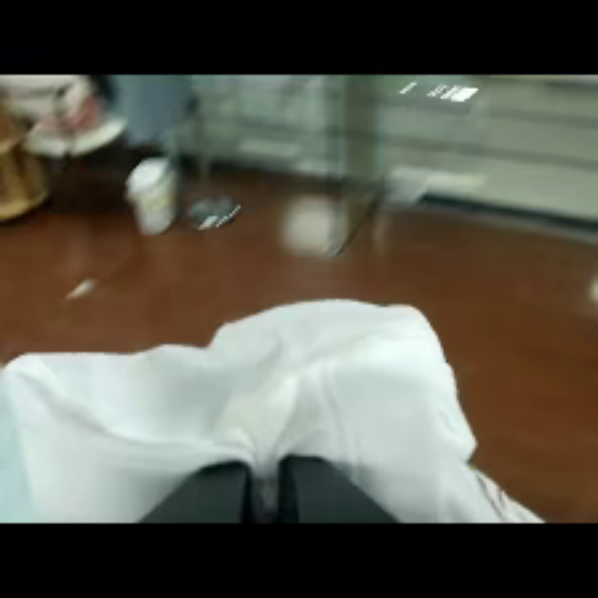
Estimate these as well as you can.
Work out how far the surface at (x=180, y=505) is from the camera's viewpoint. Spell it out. one hundred thirty-eight millimetres
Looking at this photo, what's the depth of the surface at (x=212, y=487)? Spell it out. one hundred fifty millimetres
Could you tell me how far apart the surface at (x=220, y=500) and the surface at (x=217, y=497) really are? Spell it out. one millimetre
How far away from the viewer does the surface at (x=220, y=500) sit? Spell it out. one hundred forty-three millimetres
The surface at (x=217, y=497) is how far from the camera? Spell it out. one hundred forty-three millimetres
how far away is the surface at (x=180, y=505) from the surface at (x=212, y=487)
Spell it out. thirteen millimetres
